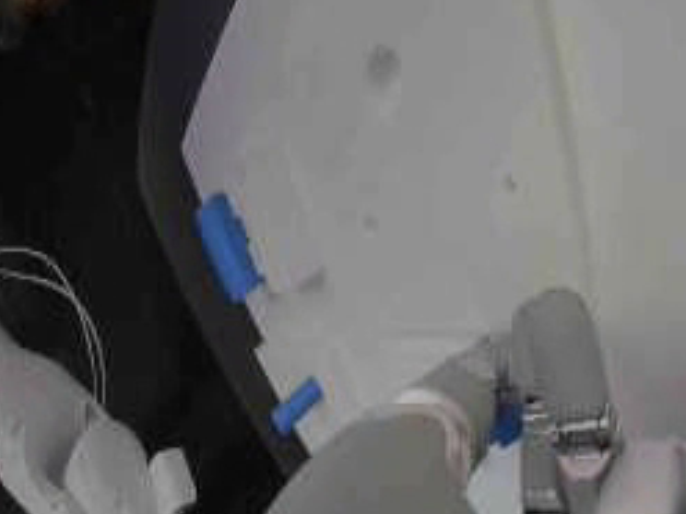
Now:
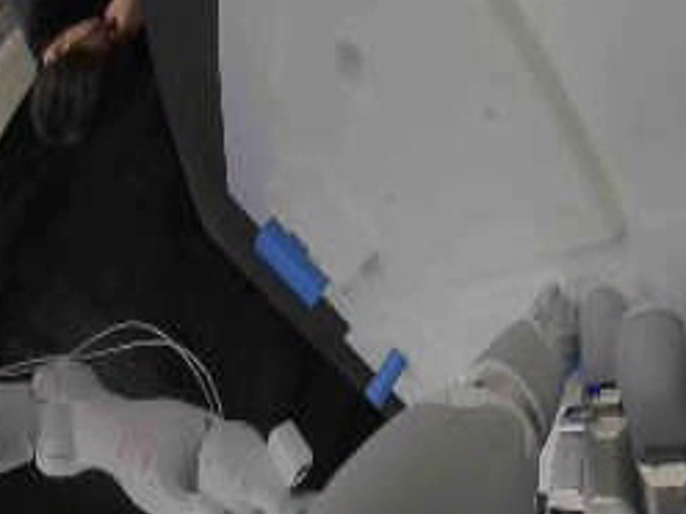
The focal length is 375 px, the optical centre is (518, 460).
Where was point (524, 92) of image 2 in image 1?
[547, 171]
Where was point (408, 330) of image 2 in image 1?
[331, 363]
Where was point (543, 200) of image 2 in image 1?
[529, 274]
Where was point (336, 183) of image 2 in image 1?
[308, 184]
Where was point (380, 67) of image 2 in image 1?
[410, 87]
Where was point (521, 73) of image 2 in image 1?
[550, 153]
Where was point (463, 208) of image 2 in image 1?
[441, 256]
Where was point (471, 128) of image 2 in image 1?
[481, 183]
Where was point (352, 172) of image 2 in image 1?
[331, 179]
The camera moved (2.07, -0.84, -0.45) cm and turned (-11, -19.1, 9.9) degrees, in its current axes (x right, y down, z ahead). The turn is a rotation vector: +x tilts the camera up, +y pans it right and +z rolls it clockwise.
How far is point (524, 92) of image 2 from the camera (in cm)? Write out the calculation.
In image 1: (547, 171)
Lens distortion: too large to triangulate
Depth by eye ≈ 7.4 cm
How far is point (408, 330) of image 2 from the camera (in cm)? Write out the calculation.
In image 1: (331, 363)
Lens distortion: too large to triangulate
Depth by eye ≈ 25.0 cm
